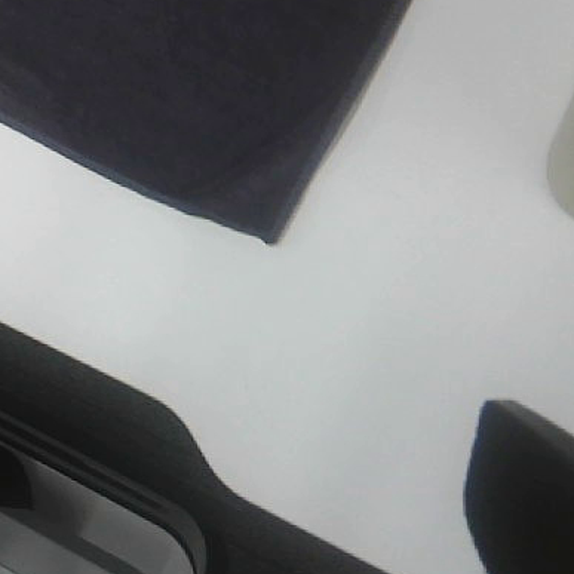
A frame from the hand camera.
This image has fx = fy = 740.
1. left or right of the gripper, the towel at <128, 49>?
left
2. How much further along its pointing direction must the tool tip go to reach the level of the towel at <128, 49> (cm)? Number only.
32.8
